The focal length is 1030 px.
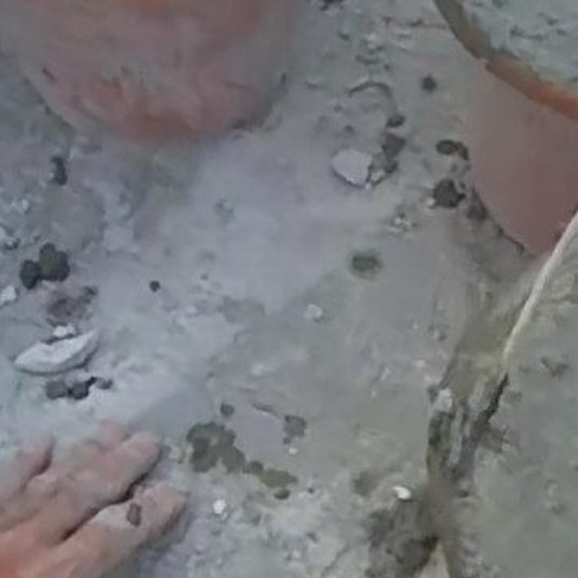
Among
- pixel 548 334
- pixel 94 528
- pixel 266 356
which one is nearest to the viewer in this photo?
pixel 548 334

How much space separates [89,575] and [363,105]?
342 millimetres

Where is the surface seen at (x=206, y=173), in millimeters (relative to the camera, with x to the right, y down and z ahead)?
(-48, -68, 599)

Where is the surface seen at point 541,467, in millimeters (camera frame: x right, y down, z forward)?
(76, 53, 310)

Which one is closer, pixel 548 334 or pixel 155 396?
pixel 548 334

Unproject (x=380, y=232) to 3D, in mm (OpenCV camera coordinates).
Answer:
(52, -32, 579)

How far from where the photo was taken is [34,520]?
430mm

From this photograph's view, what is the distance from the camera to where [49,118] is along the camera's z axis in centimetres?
62.3

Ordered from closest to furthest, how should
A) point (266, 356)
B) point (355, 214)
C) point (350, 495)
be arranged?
point (350, 495) < point (266, 356) < point (355, 214)

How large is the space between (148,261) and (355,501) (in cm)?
17.7

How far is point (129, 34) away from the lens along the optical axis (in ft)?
1.684

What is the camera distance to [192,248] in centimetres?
57.1

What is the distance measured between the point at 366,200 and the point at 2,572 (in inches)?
11.49

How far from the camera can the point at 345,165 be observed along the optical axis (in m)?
0.610

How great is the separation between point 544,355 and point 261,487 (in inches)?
7.57

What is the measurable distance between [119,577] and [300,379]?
13.2 cm

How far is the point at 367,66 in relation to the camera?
654mm

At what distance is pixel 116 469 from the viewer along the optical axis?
1.540ft

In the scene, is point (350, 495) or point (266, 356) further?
point (266, 356)

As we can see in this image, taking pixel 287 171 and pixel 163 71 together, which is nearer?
pixel 163 71

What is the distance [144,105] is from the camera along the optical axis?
569 mm

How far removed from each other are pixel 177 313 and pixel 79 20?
0.158 metres

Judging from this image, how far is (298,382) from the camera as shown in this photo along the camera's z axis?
20.48 inches
